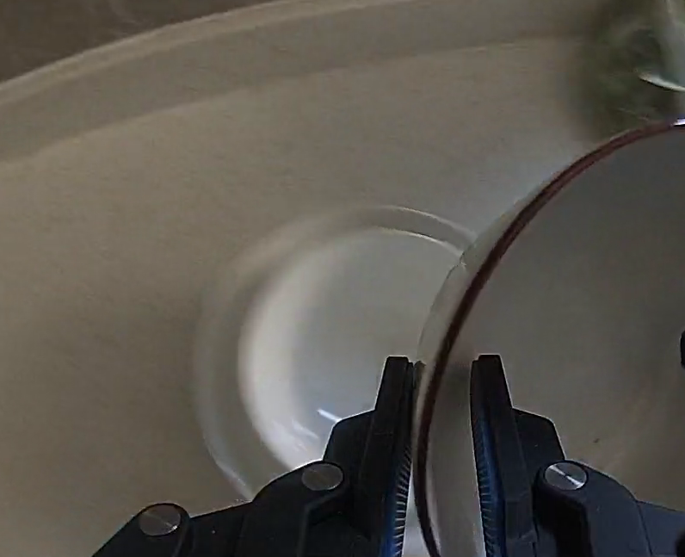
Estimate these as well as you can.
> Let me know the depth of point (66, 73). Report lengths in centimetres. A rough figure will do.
34 centimetres.
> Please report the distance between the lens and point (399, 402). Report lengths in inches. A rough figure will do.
4 inches.
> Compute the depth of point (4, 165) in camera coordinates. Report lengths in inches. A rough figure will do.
15 inches.
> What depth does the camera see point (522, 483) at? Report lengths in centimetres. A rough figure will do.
8 centimetres.
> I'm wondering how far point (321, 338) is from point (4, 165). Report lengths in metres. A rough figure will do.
0.33 metres.
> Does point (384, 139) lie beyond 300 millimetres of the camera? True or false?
True.
